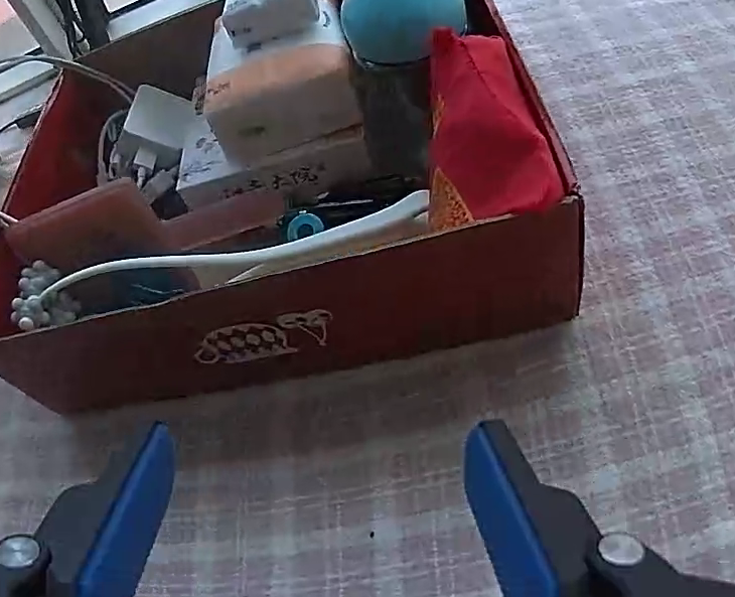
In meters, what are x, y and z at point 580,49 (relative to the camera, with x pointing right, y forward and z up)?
(0.152, 0.390, 0.171)

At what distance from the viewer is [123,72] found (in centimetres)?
41.8

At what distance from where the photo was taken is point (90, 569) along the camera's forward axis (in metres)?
0.072

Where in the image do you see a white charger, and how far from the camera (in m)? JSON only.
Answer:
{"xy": [149, 132], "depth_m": 0.390}

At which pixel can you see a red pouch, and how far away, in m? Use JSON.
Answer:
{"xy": [480, 132], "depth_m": 0.237}

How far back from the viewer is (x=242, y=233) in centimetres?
34.0

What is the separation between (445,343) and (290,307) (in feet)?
0.267

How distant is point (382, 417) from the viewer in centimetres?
28.9

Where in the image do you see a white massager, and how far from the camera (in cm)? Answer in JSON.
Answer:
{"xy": [245, 255], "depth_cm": 30.6}

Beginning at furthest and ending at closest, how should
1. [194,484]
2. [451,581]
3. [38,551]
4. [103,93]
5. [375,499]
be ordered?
[103,93], [194,484], [375,499], [451,581], [38,551]

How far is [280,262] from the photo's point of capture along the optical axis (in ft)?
1.010

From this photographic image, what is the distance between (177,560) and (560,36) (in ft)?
1.354

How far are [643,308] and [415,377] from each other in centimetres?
11.7

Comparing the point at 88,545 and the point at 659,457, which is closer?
the point at 88,545

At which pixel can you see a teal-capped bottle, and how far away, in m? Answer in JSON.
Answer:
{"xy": [400, 0], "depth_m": 0.273}

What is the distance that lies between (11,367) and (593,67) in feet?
1.316

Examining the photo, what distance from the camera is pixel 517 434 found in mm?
267

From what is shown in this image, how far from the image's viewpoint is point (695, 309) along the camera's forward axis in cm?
27.2

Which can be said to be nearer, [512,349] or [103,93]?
[512,349]

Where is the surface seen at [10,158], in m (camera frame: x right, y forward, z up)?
(-0.352, 0.529, 0.137)

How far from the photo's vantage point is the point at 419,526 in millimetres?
256
